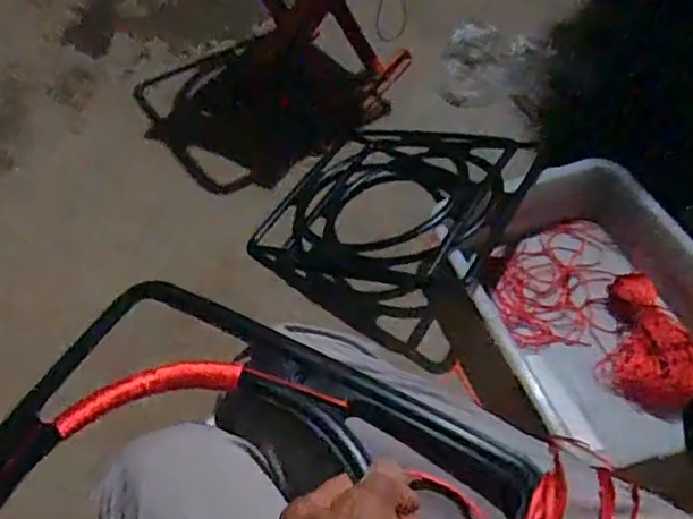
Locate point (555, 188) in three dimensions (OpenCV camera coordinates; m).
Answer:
(0.313, -0.107, 1.018)

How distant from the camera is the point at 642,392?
83.6cm

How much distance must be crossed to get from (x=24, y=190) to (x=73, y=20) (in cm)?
61.6

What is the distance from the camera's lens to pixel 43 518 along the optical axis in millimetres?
746

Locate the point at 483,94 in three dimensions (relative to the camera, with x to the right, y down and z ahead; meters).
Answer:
(0.261, -0.314, 1.281)

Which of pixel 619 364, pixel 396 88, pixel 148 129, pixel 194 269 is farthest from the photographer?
pixel 396 88

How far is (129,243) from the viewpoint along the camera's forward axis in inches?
44.09

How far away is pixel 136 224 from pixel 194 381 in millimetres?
760

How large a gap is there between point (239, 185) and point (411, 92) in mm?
397

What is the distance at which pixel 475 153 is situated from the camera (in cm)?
106.2

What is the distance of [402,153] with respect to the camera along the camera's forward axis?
1.120 metres

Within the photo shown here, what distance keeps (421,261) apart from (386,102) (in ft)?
1.625

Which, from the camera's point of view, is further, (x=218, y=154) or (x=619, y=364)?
(x=218, y=154)

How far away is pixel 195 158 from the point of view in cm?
123.3

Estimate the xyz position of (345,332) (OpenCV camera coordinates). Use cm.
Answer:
(-0.2, 10.4, 95.4)

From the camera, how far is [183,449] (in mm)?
406

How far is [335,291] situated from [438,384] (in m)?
0.197

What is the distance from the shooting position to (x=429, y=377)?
902 mm

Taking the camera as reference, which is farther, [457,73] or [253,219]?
[457,73]

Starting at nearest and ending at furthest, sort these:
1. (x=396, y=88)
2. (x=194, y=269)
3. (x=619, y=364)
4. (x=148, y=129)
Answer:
(x=619, y=364) < (x=194, y=269) < (x=148, y=129) < (x=396, y=88)

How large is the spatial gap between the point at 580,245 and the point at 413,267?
267 mm

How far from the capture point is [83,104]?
1.228 metres

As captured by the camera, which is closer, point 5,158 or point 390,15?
point 5,158
